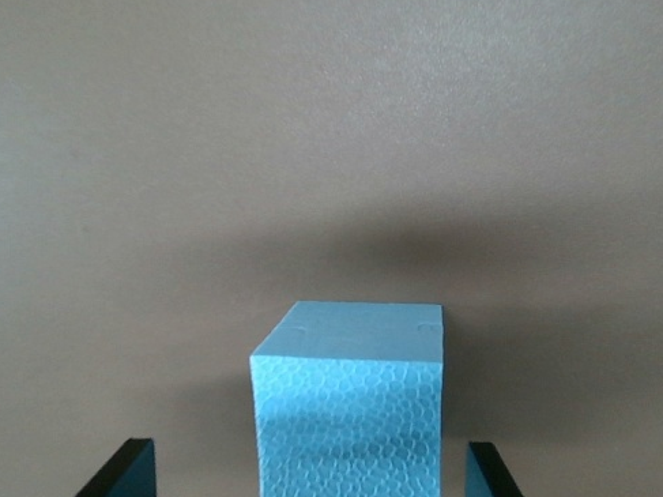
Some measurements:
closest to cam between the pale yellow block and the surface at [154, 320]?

I'd need a view that shows the pale yellow block, and this one doesn't.

Report the depth value at the surface at [195, 85]. Answer in m. Round it.

0.20 m.

